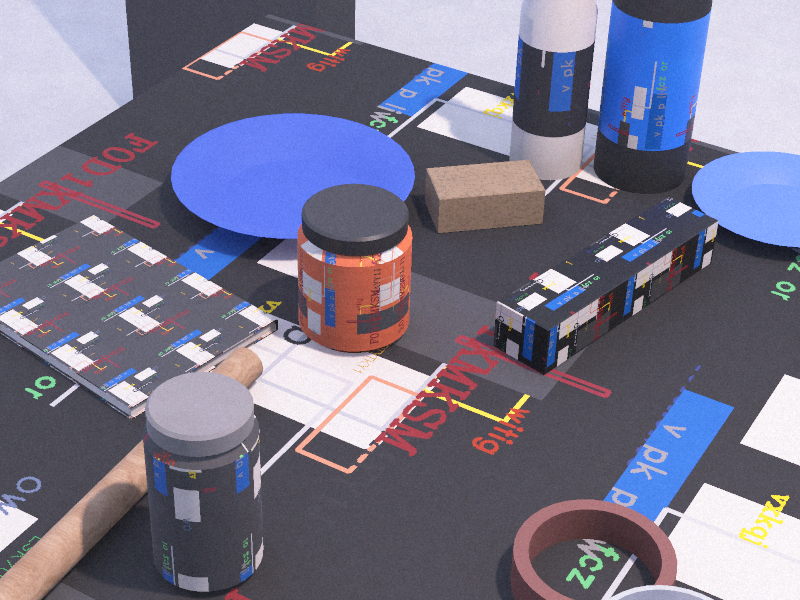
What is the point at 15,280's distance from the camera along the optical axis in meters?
1.12

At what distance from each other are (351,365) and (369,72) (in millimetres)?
434

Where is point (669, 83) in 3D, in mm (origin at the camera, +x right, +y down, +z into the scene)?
(207, -167, 1205)

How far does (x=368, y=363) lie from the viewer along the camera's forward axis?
1072 mm

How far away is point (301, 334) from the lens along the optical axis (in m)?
1.10

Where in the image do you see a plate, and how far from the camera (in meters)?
[282, 169], 1.271 meters

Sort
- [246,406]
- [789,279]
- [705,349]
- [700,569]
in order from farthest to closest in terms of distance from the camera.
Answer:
[789,279] → [705,349] → [700,569] → [246,406]

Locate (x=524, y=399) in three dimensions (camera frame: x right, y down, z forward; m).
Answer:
(0.083, 0.066, 1.044)

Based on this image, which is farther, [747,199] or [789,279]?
[747,199]

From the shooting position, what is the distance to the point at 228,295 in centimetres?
111.5

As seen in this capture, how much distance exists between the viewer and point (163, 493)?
851mm

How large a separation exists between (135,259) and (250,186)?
13.8 cm

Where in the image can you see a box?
(484, 196)

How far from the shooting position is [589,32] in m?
1.21

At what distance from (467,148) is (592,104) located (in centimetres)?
175.3

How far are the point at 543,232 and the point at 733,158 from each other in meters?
0.19

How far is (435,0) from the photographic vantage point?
3.39 m

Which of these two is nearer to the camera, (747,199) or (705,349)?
(705,349)

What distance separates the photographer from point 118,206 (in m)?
1.23
